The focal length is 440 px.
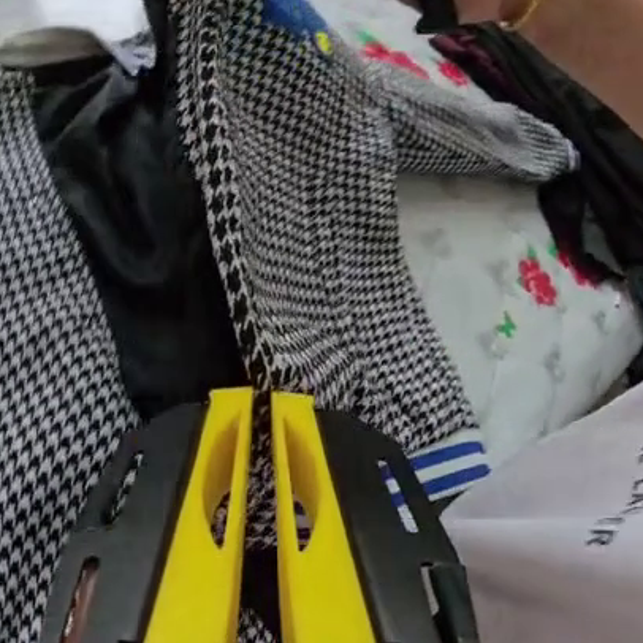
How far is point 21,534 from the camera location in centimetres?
22.0

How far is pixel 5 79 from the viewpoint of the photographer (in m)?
0.343

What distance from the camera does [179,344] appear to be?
30.7 centimetres

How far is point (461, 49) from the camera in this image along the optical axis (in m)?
0.836

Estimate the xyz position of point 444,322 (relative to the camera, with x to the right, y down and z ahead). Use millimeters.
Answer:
(140, -1, 502)

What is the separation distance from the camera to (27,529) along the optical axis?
223 millimetres

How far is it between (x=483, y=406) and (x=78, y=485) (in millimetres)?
415

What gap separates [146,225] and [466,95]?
2.378ft

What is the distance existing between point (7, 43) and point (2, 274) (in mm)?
285

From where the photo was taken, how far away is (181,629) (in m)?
0.056

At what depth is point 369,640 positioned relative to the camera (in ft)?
0.191

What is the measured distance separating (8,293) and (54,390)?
8.7 cm

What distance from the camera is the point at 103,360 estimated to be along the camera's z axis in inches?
11.32

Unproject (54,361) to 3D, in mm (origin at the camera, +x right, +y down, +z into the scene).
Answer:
(-186, 23, 275)

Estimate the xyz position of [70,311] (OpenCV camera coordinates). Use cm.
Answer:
(-18.3, -1.2, 29.5)

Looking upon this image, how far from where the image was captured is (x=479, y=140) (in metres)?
0.652

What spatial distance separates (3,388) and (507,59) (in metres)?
1.056
